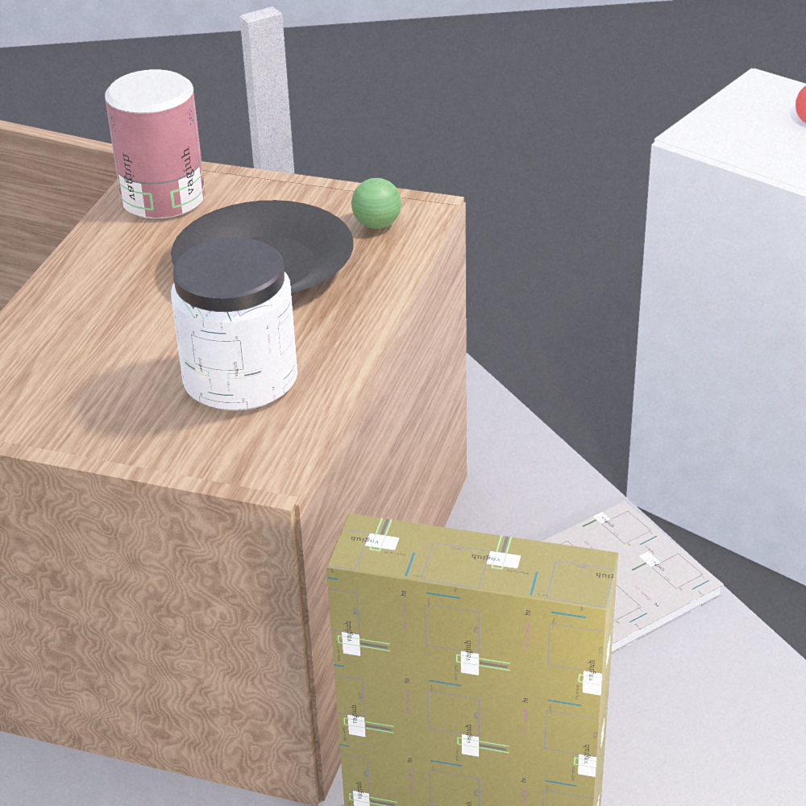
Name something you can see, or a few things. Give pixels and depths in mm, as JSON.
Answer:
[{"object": "ball", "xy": [376, 203], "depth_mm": 1390}]

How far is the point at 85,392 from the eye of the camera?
4.091 ft

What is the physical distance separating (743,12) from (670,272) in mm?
2083

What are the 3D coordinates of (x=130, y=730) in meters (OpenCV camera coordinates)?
(-0.219, 0.264, 1.338)

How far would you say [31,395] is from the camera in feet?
4.086

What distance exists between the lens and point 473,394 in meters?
1.746

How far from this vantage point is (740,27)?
4.286 meters

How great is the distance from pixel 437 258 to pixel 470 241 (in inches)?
83.81

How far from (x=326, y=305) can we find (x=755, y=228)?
3.910 ft

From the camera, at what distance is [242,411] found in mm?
1223

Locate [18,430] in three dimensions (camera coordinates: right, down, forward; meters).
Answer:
(-0.280, 0.020, 1.212)

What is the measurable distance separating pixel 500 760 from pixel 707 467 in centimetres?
154.9

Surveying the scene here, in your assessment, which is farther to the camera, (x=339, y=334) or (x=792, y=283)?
(x=792, y=283)

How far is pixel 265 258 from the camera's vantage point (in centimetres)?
119.6

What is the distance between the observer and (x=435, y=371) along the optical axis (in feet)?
4.749

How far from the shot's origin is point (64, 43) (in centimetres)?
432.1

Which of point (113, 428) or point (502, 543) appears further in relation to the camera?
point (113, 428)
